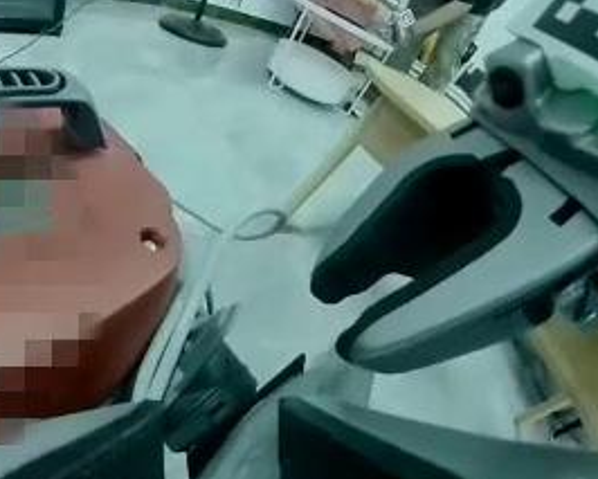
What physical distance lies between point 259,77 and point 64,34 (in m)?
1.008

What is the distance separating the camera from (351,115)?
2015 mm

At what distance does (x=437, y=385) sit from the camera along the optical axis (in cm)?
87.7

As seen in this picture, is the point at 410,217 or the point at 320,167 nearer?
the point at 410,217

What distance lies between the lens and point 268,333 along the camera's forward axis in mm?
713

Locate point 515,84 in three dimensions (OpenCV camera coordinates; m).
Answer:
(0.086, -0.058, 0.119)

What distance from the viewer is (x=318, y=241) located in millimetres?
1014

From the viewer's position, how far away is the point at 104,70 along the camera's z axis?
1051 mm

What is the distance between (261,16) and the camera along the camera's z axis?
99.09 inches

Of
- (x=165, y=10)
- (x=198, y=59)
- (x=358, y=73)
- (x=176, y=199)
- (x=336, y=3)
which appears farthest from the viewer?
(x=358, y=73)

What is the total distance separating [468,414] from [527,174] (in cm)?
98.4

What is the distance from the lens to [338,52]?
9.519 ft

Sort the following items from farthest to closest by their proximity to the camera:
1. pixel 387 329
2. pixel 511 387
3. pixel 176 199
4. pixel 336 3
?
pixel 336 3 → pixel 511 387 → pixel 176 199 → pixel 387 329

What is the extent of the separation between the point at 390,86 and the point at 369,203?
0.555m

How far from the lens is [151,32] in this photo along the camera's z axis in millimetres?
1521

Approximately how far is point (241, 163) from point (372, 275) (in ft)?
3.214

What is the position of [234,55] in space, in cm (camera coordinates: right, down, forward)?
(-34.3, -109.5, 182.8)

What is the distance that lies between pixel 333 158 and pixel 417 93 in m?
0.253

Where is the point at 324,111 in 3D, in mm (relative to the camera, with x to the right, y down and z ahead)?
(159, -711, 1846)

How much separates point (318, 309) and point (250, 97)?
1.076 m

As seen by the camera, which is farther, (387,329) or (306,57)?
(306,57)

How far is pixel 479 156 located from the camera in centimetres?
14.0

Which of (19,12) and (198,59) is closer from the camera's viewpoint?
(19,12)
